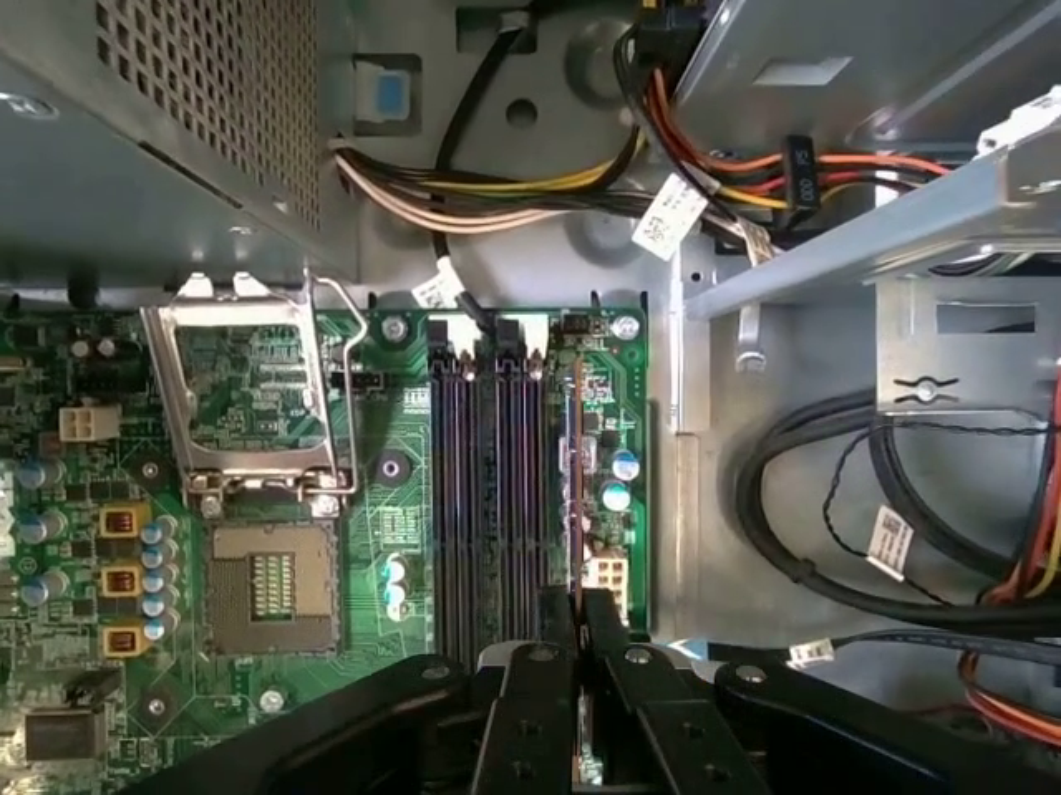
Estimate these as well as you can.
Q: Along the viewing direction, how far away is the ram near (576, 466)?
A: 20 cm.
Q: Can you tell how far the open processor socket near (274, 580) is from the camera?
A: 20 cm.
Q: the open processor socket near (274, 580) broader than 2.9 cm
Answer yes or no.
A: Yes.
